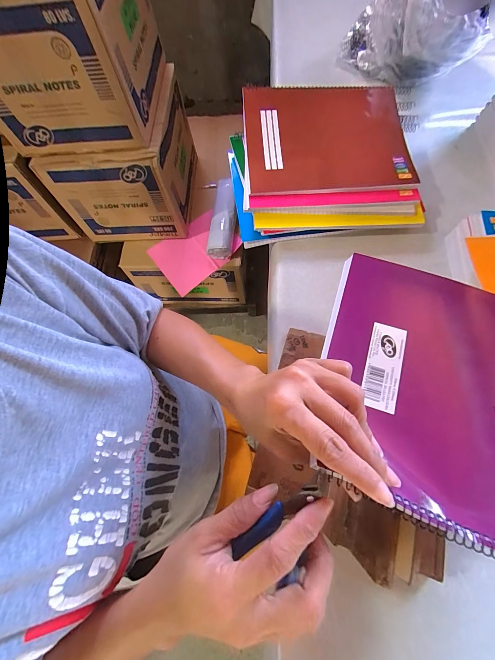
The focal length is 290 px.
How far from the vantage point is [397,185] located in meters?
0.419

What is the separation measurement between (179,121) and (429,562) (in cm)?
111.4

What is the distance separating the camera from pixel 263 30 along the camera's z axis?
103.0cm

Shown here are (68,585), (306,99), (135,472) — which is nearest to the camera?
(68,585)

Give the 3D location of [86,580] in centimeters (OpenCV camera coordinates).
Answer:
(-11.7, 18.2, 20.8)

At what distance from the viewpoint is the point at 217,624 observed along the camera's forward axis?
0.166 m

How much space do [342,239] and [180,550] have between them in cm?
42.7

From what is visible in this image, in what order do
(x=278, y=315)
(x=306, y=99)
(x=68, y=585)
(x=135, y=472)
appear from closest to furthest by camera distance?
(x=68, y=585)
(x=135, y=472)
(x=278, y=315)
(x=306, y=99)

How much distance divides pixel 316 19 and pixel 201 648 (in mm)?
1748

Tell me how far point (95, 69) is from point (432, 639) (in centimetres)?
97.5

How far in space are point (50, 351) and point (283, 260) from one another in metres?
0.325

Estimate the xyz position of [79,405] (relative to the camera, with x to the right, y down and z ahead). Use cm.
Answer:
(-13.3, 6.0, 22.7)

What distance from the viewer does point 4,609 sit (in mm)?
166

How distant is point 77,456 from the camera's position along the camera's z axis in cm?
21.4

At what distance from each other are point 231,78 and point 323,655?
5.604 ft

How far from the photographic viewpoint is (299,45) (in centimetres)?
75.2

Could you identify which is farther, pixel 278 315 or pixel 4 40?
pixel 4 40

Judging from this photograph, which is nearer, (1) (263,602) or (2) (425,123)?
(1) (263,602)

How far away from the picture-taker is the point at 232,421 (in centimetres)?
48.2

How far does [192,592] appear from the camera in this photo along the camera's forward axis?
0.175 m

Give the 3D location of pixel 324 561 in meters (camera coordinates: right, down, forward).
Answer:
(0.049, 0.146, 0.181)

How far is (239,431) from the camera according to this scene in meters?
0.500

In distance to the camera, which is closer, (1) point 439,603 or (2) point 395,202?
(1) point 439,603
